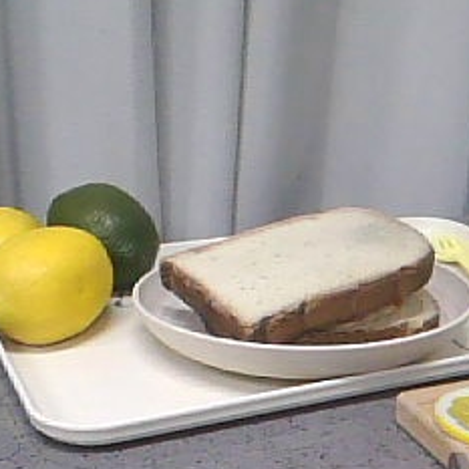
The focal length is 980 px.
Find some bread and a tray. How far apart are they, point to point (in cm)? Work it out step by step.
Bread: pixel (274, 282), depth ≈ 53.8 cm
Tray: pixel (109, 387), depth ≈ 52.1 cm
Offset across the image ≈ 10.4 cm
Depth offset = 53.8 - 52.1 = 1.7 cm
Straight-line distance = √(offset across the image² + depth offset²) = √(10.4² + 1.7²) = 10.5 cm
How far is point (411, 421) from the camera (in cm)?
47.3
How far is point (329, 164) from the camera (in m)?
0.859
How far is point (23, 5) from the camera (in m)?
0.691
